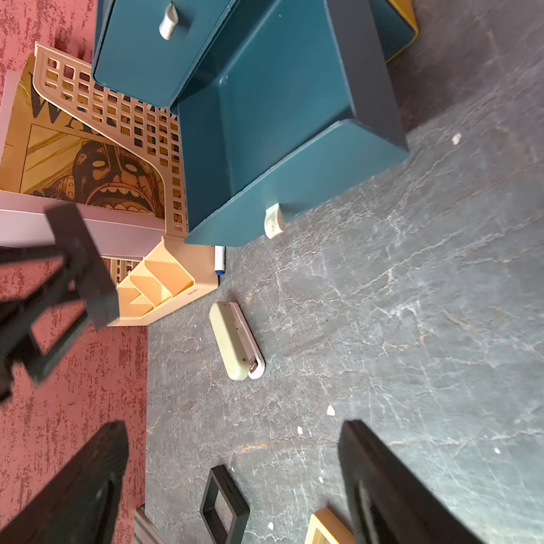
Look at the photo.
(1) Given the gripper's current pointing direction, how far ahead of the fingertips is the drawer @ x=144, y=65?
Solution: 10.2 inches.
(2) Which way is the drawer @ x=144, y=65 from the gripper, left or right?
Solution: For the drawer @ x=144, y=65, it's left.
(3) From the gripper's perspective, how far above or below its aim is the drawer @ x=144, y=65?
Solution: Just 4.6 inches up.
